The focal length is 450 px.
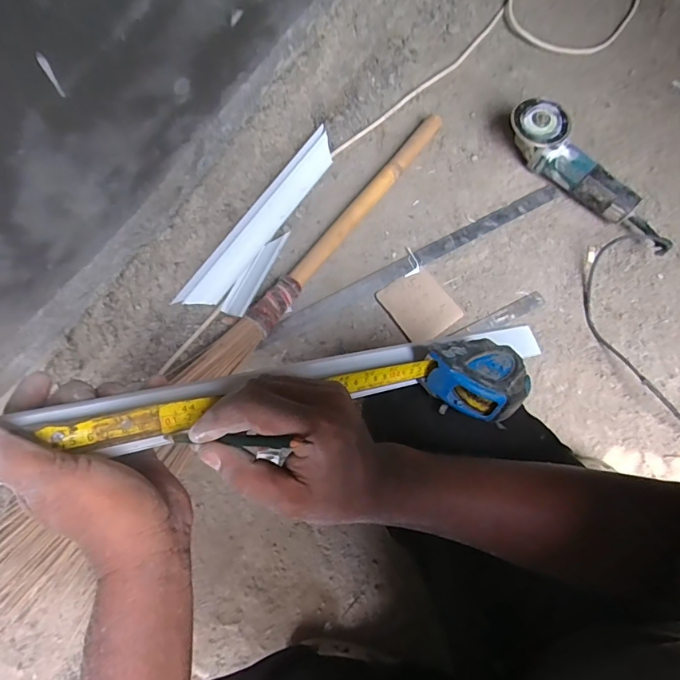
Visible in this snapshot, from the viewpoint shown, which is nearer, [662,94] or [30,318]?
[30,318]

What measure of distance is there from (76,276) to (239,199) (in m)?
0.32

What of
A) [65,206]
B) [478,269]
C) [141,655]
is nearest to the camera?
[141,655]

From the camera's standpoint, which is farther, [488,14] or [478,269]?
[488,14]

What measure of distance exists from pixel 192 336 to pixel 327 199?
1.155ft

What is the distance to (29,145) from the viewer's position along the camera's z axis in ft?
1.34

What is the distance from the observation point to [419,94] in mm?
896

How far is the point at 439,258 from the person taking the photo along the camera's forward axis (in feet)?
2.66

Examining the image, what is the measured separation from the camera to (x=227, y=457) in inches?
10.95

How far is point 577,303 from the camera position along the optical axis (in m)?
0.79

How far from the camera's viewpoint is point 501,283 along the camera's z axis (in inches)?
31.55

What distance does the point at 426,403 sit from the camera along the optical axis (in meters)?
0.43

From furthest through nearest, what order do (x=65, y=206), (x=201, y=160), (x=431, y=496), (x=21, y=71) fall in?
(x=201, y=160) > (x=65, y=206) > (x=21, y=71) > (x=431, y=496)

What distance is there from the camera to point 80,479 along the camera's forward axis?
0.828 feet

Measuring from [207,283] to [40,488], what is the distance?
56.0 centimetres

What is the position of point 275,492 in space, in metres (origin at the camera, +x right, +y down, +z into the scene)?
(-0.040, 0.094, 0.279)

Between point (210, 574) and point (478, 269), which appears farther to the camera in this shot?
point (478, 269)

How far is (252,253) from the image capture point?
0.80m

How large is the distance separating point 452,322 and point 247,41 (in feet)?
1.69

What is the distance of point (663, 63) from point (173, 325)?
3.606 ft

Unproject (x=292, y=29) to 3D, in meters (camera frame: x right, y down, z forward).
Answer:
(-0.069, -0.449, 0.650)

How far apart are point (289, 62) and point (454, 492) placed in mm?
671

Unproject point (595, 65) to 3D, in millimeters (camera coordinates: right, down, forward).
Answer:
(517, -557, 912)
